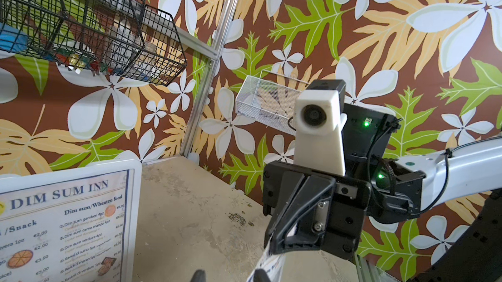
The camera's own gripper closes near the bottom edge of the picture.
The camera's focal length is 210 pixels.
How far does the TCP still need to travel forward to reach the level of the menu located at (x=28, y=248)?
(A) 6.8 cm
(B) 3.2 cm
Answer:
A
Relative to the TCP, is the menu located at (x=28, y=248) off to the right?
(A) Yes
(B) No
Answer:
B
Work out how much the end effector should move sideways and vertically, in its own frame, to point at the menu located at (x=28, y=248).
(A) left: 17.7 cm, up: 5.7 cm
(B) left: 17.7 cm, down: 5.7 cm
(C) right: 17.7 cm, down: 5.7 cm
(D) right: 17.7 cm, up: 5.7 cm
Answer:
B
